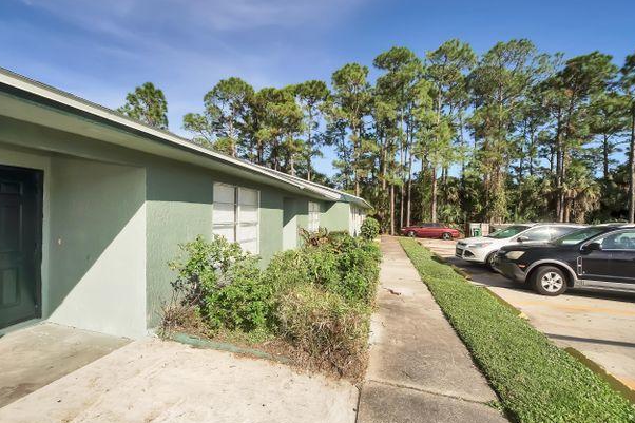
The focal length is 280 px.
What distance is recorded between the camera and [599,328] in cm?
473

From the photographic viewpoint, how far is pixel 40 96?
212 centimetres

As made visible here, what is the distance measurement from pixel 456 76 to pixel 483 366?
99.7ft

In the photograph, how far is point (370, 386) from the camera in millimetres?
3004

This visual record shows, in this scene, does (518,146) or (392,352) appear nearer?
(392,352)

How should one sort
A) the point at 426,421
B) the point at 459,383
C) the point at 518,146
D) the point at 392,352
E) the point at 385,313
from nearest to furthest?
the point at 426,421 < the point at 459,383 < the point at 392,352 < the point at 385,313 < the point at 518,146

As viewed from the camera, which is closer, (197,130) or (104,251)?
(104,251)

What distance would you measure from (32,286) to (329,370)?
4.48 metres

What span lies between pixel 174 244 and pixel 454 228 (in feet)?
77.8

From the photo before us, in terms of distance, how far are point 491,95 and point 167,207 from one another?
34.2 m

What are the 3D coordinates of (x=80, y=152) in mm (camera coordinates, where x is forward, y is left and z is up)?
(3012, 2565, 637)

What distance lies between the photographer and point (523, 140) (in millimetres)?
30406

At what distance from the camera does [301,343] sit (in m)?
3.44

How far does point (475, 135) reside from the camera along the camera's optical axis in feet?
93.8

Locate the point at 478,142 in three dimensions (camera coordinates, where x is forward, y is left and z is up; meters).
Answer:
(28.41, -15.89, 6.77)

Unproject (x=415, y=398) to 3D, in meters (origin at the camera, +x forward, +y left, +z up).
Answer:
(2.84, -0.98, -1.89)

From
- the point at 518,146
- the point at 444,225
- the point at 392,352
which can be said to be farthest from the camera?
the point at 518,146

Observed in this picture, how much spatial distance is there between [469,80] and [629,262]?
94.8 ft

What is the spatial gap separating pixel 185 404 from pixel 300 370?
1.22 m

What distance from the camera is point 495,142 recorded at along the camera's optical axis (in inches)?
1061

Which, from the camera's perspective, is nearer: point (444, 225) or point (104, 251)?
point (104, 251)

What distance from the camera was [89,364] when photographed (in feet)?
10.4

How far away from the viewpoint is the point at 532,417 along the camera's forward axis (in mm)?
2489
